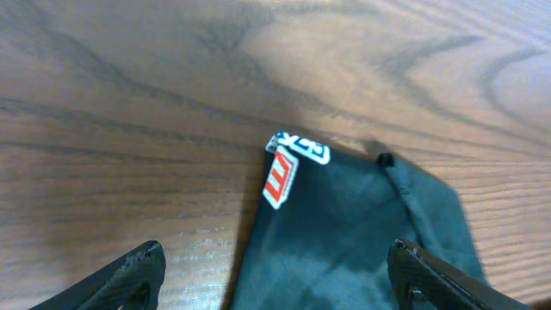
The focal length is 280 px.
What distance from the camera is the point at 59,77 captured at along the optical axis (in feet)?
0.373

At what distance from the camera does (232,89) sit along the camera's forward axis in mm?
141

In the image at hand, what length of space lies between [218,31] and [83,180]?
92 millimetres

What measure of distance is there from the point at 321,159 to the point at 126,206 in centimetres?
9.6

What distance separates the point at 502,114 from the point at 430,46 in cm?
8.7

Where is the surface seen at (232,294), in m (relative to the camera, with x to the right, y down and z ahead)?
(-0.021, 0.065, 0.131)

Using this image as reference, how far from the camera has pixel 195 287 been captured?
0.125 m

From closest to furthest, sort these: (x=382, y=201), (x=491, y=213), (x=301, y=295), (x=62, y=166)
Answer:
1. (x=62, y=166)
2. (x=301, y=295)
3. (x=382, y=201)
4. (x=491, y=213)

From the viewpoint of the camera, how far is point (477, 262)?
191 mm

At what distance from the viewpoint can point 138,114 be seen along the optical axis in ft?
0.405

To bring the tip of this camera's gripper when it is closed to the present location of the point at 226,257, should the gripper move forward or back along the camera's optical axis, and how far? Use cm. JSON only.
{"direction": "forward", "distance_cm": 3.6}

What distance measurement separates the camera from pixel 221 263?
130 mm

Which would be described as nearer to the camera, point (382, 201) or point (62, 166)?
point (62, 166)

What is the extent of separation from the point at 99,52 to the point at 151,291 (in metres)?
0.101

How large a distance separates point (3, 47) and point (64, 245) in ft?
0.264

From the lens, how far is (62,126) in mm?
112

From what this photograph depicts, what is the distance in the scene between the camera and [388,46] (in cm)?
18.4

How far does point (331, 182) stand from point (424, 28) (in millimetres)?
138

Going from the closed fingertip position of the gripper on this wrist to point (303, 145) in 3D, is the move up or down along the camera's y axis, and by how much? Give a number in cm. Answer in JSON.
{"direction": "up", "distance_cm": 3.9}

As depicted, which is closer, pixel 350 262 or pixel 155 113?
pixel 155 113

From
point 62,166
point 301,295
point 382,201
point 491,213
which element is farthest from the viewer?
point 491,213

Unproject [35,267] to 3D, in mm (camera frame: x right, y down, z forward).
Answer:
(-92, 42, 105)

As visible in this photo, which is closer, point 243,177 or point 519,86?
point 243,177

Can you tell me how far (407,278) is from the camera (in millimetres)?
83

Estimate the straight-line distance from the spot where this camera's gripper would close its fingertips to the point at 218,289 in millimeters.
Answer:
51

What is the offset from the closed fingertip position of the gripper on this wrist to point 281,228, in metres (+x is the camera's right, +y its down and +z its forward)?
(0.003, 0.002, 0.043)

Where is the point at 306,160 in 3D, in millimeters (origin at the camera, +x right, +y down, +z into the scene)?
(15, 3, 147)
